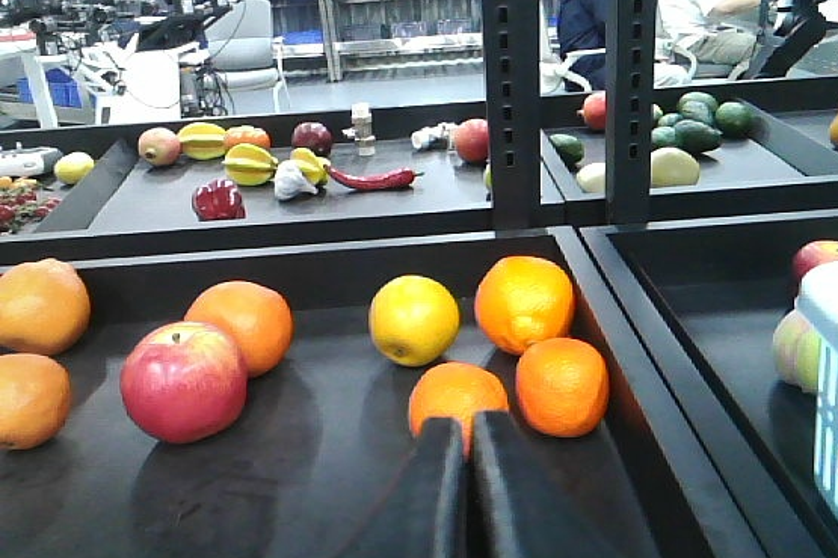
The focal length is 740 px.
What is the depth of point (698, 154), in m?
1.32
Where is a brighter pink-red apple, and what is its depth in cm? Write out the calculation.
Pixel: (183, 376)
Edge pixels: (184, 321), (184, 442)
Size in the image = 442 - 321 = 121 px
Real size ≈ 9.6 cm
Depth = focal length · real size / size in the image = 740 · 9.6 / 121 = 58.7 cm
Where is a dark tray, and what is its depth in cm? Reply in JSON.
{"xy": [209, 554], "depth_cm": 48.6}
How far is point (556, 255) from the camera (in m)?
0.80
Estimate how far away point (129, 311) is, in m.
0.82
